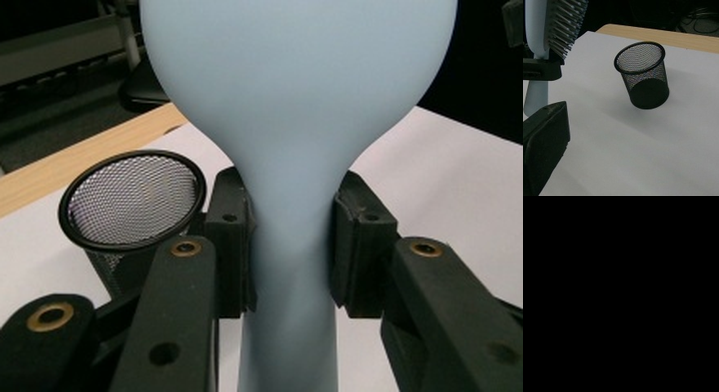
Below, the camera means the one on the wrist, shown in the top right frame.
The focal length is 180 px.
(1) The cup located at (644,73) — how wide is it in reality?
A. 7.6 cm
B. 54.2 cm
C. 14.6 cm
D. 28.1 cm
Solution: A. 7.6 cm
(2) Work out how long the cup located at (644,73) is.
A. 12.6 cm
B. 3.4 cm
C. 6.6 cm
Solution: A. 12.6 cm
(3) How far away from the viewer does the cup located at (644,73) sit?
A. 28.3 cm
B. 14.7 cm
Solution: A. 28.3 cm
